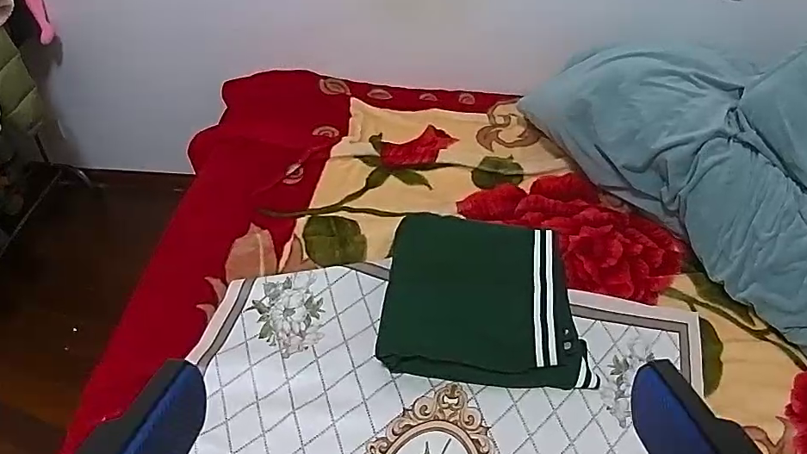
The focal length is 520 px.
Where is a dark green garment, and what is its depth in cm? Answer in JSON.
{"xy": [476, 302], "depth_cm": 81.4}
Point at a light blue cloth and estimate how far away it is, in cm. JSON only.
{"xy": [806, 182], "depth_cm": 76.3}
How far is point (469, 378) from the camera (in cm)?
76.8
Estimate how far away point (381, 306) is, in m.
0.88
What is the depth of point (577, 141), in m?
1.01
